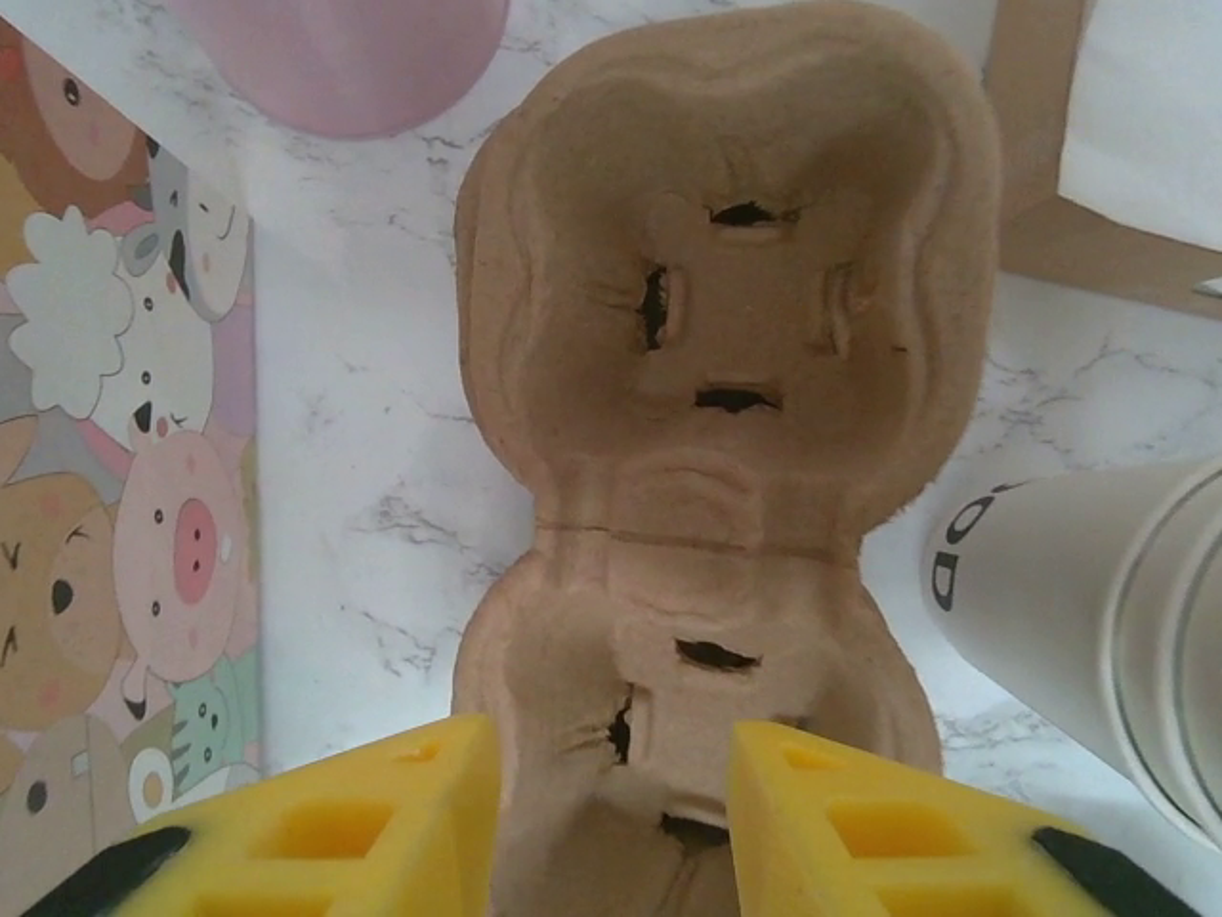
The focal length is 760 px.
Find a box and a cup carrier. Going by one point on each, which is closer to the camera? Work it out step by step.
Box: at (1089, 172), depth: about 20.3 cm
Cup carrier: at (707, 478), depth: about 15.4 cm
Comparison: 15.4 < 20.3
Closer to the camera: cup carrier
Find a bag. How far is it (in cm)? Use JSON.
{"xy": [115, 478], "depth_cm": 17.5}
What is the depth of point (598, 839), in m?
0.193
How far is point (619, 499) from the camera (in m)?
0.161
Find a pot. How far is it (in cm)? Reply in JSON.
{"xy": [344, 48], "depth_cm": 20.4}
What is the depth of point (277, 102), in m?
0.234
